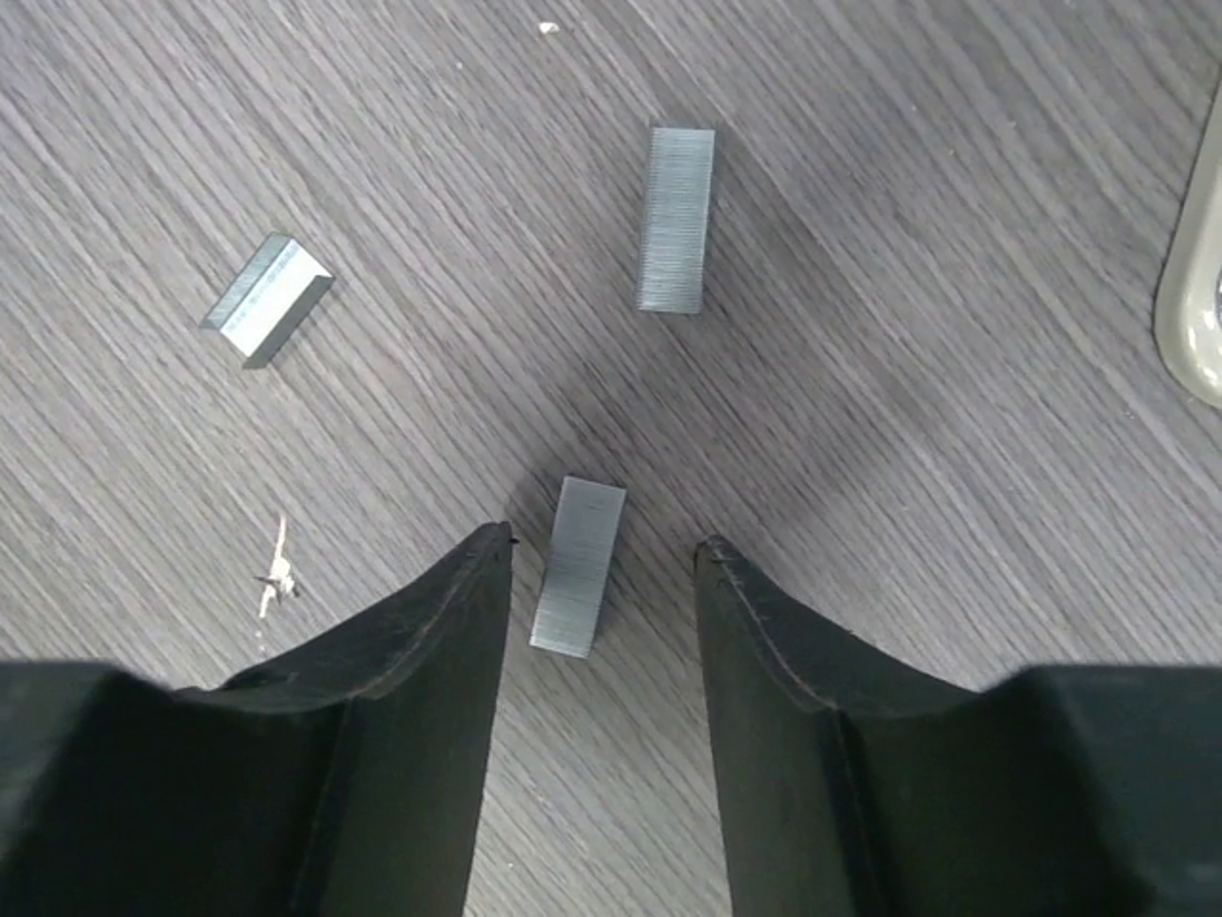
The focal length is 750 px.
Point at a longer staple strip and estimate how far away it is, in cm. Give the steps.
Position in the image: (583, 530)
Opposite edges: (557, 652), (595, 485)
Size in pixels = √((595 − 557)² + (652 − 485)²) = 171 px
Actual size ≈ 3.7 cm
Distance = focal length × actual size / size in pixels = 750 × 3.7 / 171 = 16.2 cm
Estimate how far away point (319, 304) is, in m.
0.15
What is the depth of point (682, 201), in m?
0.14
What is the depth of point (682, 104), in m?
0.14
